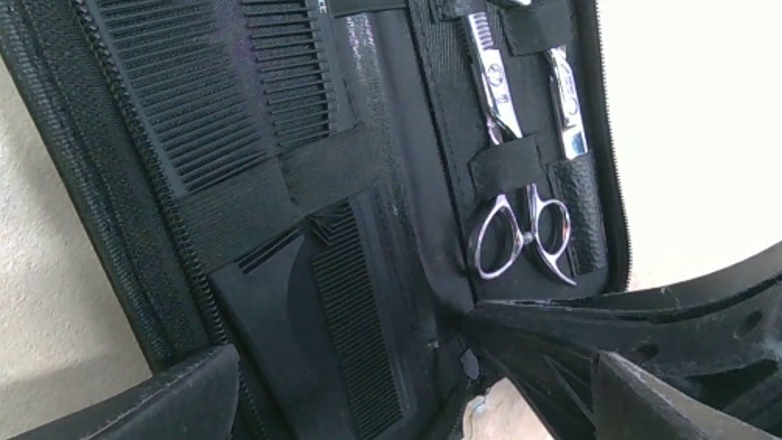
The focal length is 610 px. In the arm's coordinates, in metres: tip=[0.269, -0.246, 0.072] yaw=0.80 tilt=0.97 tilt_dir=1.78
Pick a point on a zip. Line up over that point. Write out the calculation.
Zip: at (205, 302)
Spot straight below the gripper: (327, 340)
Gap right in the image ≈ -0.039 m
Gap up in the image ≈ 0.016 m
Image right, in the arm's axes = (cos(yaw), sin(yaw)) = (cos(0.80), sin(0.80)) = (0.697, 0.717)
Image up, in the arm's axes = (-sin(yaw), cos(yaw)) = (-0.717, 0.697)
Move = gap right × image right + gap up × image up = -0.039 × (0.697, 0.717) + 0.016 × (-0.717, 0.697) = (-0.039, -0.017) m
New position = tip + move = (0.269, -0.246) + (-0.039, -0.017) = (0.230, -0.263) m
Distance to move = √((-0.039)² + (-0.017)²) = 0.043 m
Lined up to begin with (within 0.02 m)? 0.043 ≥ 0.02, so no
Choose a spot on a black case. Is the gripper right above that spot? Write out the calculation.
Black case: at (240, 61)
Spot straight below the gripper: (327, 340)
Gap right in the image ≈ -0.026 m
Gap up in the image ≈ 0.076 m
Image right, in the arm's axes = (cos(yaw), sin(yaw)) = (cos(0.80), sin(0.80)) = (0.697, 0.717)
Image up, in the arm's axes = (-sin(yaw), cos(yaw)) = (-0.717, 0.697)
Move = gap right × image right + gap up × image up = -0.026 × (0.697, 0.717) + 0.076 × (-0.717, 0.697) = (-0.073, 0.034) m
New position = tip + move = (0.269, -0.246) + (-0.073, 0.034) = (0.196, -0.212) m
Distance to move = √((-0.073)² + 0.034²) = 0.081 m
Lined up (within 0.02 m)? 0.081 ≥ 0.02, so no
